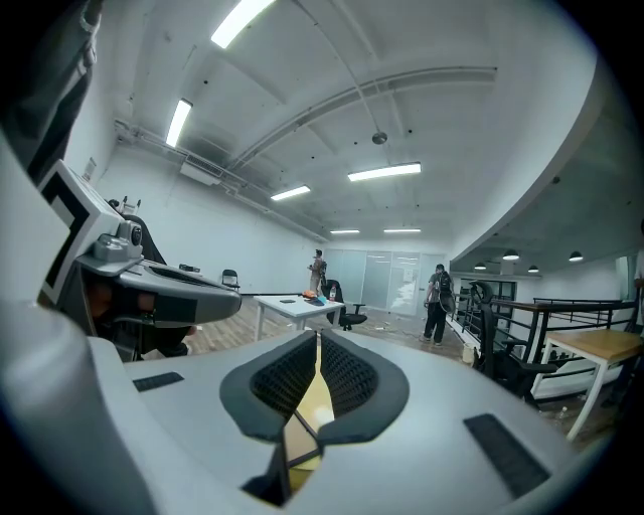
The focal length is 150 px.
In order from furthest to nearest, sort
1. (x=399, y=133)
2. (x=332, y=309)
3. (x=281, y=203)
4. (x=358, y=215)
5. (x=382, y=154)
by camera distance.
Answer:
(x=358, y=215) → (x=281, y=203) → (x=382, y=154) → (x=399, y=133) → (x=332, y=309)

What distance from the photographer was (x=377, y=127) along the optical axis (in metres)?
1.55

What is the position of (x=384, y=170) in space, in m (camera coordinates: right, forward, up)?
(1.053, 2.148, 1.352)

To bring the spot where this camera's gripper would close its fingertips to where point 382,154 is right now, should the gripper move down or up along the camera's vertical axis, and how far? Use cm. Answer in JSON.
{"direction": "up", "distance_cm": 216.3}

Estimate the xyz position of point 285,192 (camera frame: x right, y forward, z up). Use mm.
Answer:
(-811, 3421, 1475)

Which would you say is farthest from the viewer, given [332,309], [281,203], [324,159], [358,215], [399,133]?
[358,215]

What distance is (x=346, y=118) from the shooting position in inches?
80.64

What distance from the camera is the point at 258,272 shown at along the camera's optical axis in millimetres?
4829

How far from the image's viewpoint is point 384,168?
2102mm

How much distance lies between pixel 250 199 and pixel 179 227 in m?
2.00

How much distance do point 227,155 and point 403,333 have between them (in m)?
5.81

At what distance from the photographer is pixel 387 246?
18.758 ft

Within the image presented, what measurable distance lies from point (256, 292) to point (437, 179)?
6.17 m

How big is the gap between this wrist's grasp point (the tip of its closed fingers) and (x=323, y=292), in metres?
2.72

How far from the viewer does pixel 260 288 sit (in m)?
4.90

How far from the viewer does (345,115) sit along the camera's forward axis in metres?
1.99

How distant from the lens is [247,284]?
4522 mm

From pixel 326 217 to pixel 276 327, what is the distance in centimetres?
530.9

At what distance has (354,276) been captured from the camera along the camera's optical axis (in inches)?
242.82

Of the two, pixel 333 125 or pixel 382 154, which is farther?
pixel 382 154

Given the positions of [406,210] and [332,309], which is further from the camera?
[406,210]

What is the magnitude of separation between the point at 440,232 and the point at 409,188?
2.52 m

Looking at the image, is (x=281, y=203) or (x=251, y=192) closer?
(x=251, y=192)

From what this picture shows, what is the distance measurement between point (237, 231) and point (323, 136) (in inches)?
136.58

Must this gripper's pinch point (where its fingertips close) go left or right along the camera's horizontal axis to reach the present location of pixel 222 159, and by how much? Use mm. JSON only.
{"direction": "left", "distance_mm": 2389}

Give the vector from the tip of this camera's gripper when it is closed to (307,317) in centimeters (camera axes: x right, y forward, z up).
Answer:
(-9.7, 115.9, -49.7)

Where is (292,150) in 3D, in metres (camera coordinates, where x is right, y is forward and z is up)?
(-0.610, 3.010, 2.354)
